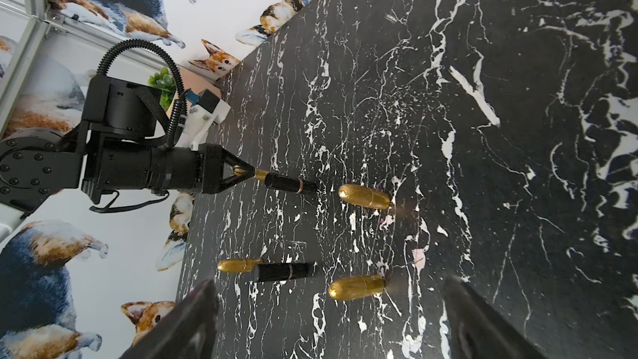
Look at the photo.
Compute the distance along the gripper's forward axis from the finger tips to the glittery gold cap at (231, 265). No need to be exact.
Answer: 8 inches.
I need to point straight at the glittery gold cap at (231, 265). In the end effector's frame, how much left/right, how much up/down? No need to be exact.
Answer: Left 6 inches, then down 10 inches.
